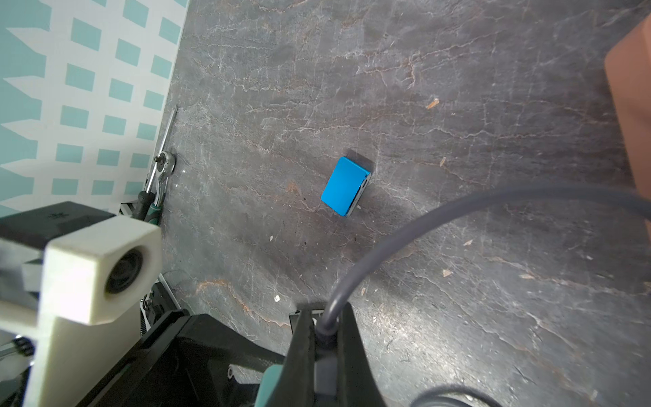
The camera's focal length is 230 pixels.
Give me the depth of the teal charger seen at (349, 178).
about 187 mm
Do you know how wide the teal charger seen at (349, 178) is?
about 30 mm
